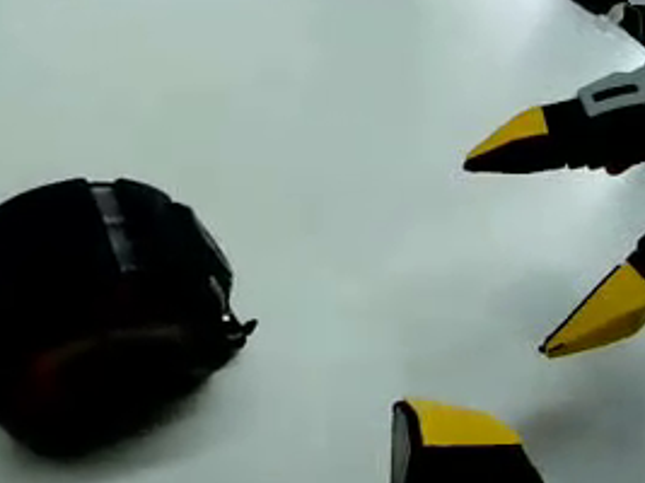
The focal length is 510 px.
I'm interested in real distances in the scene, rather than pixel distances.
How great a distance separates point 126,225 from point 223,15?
353mm

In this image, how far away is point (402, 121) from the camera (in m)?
0.388

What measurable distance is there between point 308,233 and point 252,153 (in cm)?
6.4

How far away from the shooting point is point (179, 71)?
331 millimetres

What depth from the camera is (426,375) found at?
0.236 m

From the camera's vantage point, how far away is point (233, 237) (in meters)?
0.247

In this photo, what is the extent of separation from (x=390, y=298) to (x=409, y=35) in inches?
15.10

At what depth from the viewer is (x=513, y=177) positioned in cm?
39.6

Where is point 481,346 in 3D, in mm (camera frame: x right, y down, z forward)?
(87, 56, 261)

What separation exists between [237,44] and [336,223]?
0.195 m

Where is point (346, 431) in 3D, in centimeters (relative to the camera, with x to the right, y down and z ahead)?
(1.4, 7.8, 20.3)

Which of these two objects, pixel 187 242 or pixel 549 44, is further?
pixel 549 44

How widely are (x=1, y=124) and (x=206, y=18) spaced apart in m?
0.226

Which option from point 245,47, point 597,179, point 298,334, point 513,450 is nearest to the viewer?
point 513,450

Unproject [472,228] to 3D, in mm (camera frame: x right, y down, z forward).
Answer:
(99, -6, 327)

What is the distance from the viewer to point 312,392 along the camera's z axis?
0.209 m

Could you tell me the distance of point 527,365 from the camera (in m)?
0.264

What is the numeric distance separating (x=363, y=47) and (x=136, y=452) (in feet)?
1.362

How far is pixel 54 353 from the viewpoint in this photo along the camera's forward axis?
11.1cm

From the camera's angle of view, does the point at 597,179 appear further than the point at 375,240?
Yes

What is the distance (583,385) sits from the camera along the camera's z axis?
0.270m

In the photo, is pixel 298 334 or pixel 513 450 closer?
pixel 513 450

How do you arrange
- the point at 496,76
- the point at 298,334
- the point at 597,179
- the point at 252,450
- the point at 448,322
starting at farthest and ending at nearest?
1. the point at 496,76
2. the point at 597,179
3. the point at 448,322
4. the point at 298,334
5. the point at 252,450
